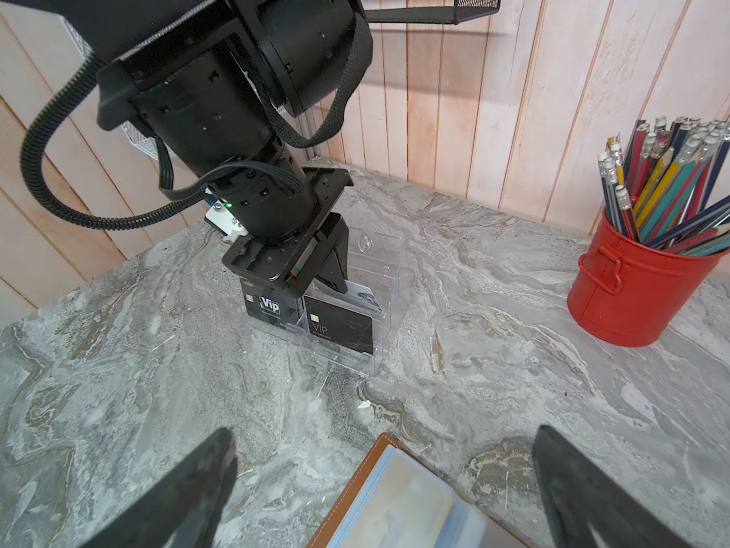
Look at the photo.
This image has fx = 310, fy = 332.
In the frame, are the gripper jaws left or right of the black Vip card at <340, 327>?
Answer:
right
To increase the distance from the holder at <359, 484>, which vertical direction in the image should the gripper take?
Answer:
up
With the gripper not moving, is it right or left that the top sleeve at <410, 503> must go in the image to align with it?
Answer:
left
